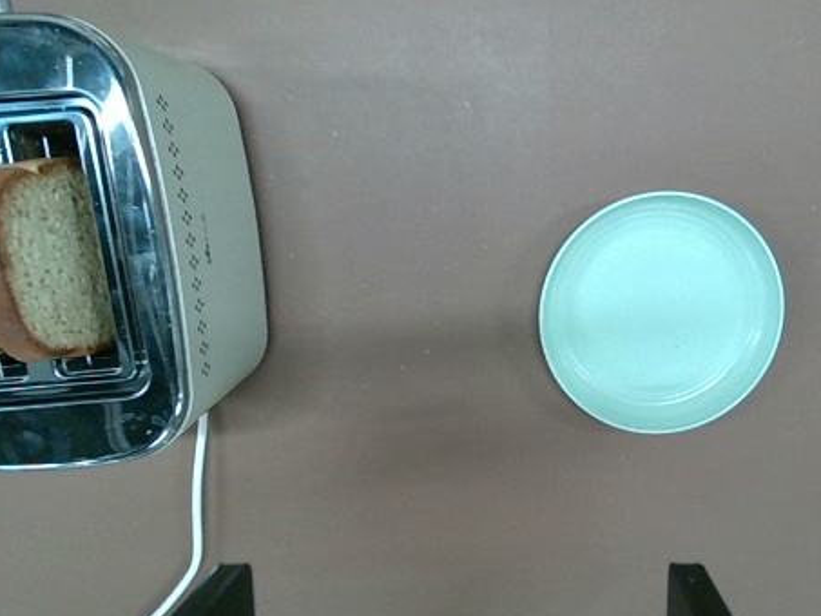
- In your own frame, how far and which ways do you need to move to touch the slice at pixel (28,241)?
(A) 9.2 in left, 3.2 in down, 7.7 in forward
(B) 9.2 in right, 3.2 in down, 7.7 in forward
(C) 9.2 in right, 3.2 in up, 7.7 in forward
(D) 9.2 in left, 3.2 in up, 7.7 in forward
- (D) 9.2 in left, 3.2 in up, 7.7 in forward
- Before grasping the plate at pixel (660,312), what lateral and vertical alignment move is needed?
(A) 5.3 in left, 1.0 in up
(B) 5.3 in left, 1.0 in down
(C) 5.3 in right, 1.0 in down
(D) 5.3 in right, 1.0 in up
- (D) 5.3 in right, 1.0 in up
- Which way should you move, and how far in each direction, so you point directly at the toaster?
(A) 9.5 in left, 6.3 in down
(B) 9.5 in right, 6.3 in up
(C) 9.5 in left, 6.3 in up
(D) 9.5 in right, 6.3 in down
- (C) 9.5 in left, 6.3 in up
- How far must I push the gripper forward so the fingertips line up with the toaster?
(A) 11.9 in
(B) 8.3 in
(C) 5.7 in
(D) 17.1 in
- (B) 8.3 in
